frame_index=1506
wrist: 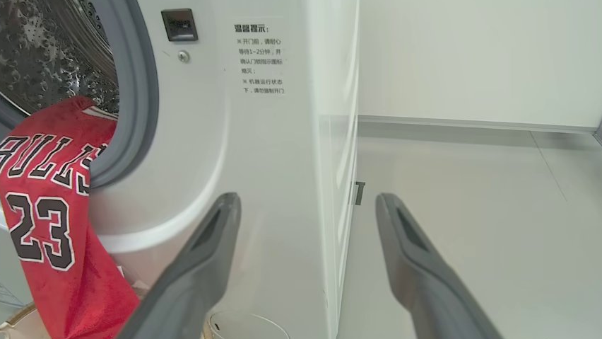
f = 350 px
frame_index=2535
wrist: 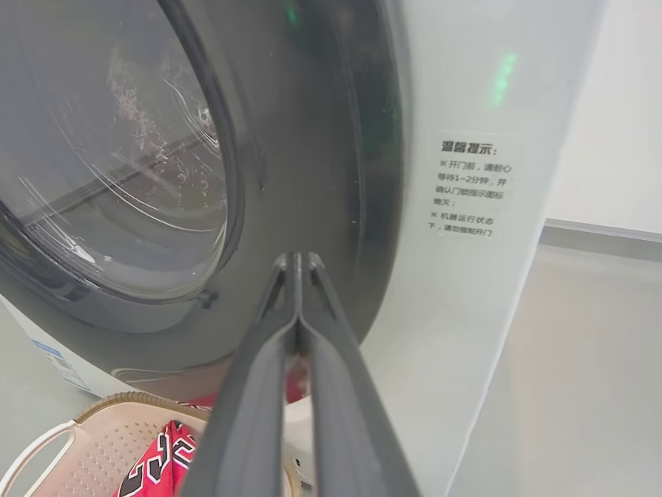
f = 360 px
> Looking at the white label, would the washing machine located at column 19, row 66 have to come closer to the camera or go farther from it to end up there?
Closer
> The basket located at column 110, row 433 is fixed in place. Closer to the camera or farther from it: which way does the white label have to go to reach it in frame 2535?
Farther
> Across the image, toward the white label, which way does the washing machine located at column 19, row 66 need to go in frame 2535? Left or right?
Right
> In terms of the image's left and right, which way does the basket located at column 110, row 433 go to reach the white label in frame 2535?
Right
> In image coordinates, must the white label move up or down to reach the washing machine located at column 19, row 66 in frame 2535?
Up
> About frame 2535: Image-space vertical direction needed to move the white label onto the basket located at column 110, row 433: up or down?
Down
